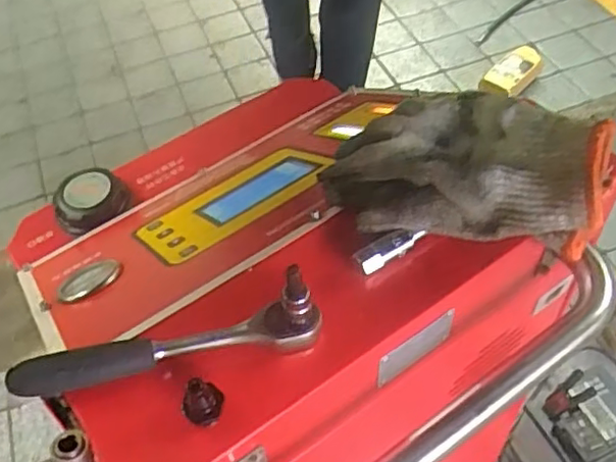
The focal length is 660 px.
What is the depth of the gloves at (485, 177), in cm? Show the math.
Edge pixels: (319, 177), (603, 216)
Actual size across the line of sight ≈ 20.1 cm
Size in the image = √((603 − 319)² + (216 − 177)²) = 287 px
Distance from the camera = focal length × actual size / size in the image = 660 × 20.1 / 287 = 46.2 cm
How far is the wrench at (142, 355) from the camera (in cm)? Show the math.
Edge pixels: (8, 392), (307, 287)
Actual size across the line of sight ≈ 18.7 cm
Size in the image = √((307 − 8)² + (392 − 287)²) = 317 px
Distance from the camera = focal length × actual size / size in the image = 660 × 18.7 / 317 = 38.9 cm
